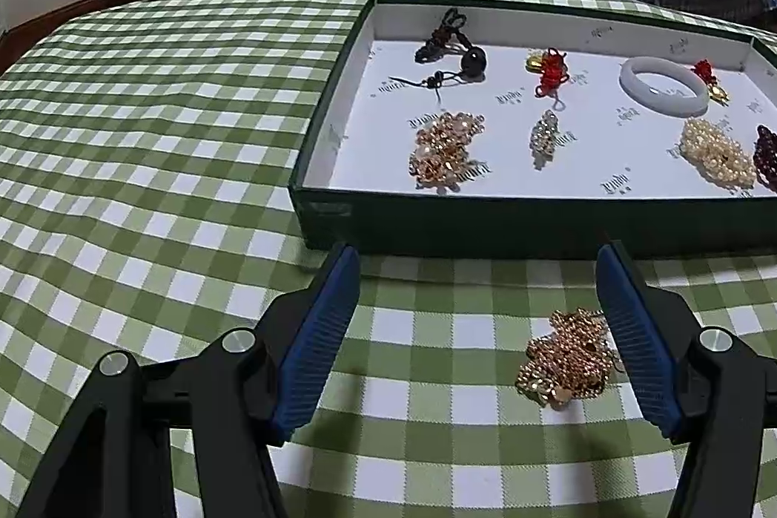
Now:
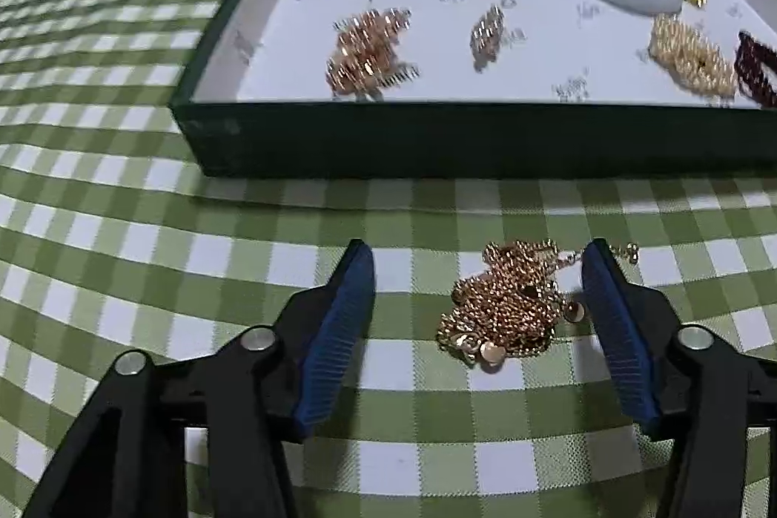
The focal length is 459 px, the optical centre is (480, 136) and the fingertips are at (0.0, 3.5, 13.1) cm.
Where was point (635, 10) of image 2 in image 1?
[667, 111]
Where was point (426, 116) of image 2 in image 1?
[502, 209]
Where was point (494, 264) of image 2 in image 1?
[559, 327]
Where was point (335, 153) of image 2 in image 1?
[430, 236]
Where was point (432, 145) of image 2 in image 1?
[511, 233]
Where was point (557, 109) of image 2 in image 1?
[606, 203]
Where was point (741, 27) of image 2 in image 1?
[760, 121]
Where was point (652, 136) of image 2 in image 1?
[685, 224]
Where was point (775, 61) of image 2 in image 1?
out of view
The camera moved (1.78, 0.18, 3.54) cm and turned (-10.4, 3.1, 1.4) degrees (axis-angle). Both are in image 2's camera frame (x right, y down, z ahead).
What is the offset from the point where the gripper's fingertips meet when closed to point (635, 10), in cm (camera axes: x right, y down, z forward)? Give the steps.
Match in image 1: (667, 111)
Lens distortion: too large to triangulate
Depth ≈ 25.6 cm
Right of the camera ≈ 9.3 cm
Down from the camera ≈ -7.5 cm
Offset = (right, down, depth) − fingertips = (9.3, -7.5, 25.6) − (0.0, 3.5, 13.1) = (9.3, -11.0, 12.5) cm
Is that point where the fingertips would close? no
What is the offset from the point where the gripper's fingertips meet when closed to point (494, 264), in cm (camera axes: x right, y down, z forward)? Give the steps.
Match in image 1: (559, 327)
Lens distortion: too large to triangulate
Depth ≈ 13.3 cm
Right of the camera = (x − centre x) × depth / focal length = (494 − 480) × 13.3 / 459 = 0.4 cm
Down from the camera = (y − centre y) × depth / focal length = (264 − 136) × 13.3 / 459 = 3.7 cm
Offset = (right, down, depth) − fingertips = (0.4, 3.7, 13.3) − (0.0, 3.5, 13.1) = (0.4, 0.2, 0.2) cm
Is that point where the fingertips would close? yes
